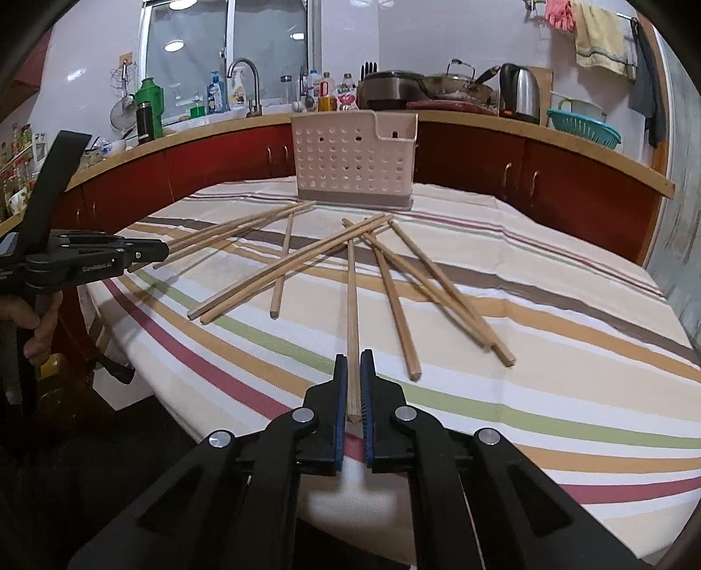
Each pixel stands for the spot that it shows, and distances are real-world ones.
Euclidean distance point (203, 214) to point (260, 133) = 0.568 m.
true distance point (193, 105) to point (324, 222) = 1.349 m.
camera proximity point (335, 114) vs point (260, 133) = Point (335, 114).
